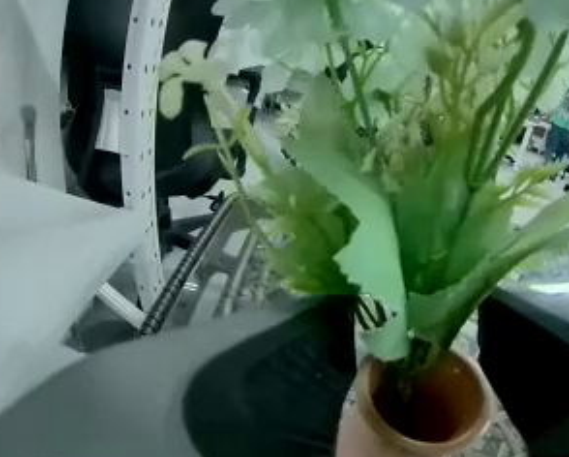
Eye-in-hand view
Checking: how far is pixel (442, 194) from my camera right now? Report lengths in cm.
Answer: 7.1
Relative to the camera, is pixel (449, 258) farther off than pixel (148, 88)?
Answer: No
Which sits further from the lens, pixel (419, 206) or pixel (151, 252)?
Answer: pixel (151, 252)
